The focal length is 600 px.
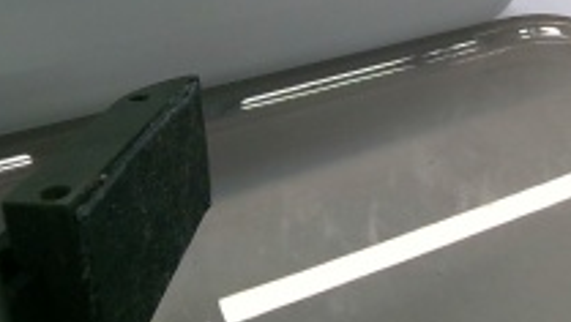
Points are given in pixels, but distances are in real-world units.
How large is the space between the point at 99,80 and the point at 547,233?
111 mm

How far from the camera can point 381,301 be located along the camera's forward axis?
0.424ft

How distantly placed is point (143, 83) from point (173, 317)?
0.05 meters

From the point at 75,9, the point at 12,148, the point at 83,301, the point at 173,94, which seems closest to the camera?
the point at 83,301

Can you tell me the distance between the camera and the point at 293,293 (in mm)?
130

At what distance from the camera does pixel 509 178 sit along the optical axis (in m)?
0.15

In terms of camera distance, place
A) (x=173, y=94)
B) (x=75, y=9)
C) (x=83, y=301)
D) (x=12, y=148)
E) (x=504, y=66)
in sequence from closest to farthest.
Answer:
(x=83, y=301)
(x=173, y=94)
(x=75, y=9)
(x=12, y=148)
(x=504, y=66)

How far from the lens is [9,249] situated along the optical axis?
0.07 m

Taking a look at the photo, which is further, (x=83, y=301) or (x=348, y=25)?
(x=348, y=25)

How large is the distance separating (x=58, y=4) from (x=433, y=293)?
0.10 m

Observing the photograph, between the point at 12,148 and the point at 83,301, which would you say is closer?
the point at 83,301

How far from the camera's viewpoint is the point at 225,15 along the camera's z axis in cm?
13.4

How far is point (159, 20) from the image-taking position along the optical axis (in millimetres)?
129

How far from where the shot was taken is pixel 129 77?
0.14m

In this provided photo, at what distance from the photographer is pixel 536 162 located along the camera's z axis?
5.99 inches

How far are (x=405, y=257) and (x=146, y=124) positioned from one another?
0.07 m

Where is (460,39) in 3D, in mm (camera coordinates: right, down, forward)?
(54, -37, 175)

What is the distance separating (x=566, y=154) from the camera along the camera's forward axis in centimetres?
15.4

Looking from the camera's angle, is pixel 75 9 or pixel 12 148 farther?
pixel 12 148

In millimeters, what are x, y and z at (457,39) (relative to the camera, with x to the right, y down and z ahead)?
(53, -37, 175)

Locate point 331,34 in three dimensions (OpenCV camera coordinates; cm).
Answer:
(1.2, -3.3, 15.4)

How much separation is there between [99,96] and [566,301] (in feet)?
0.37
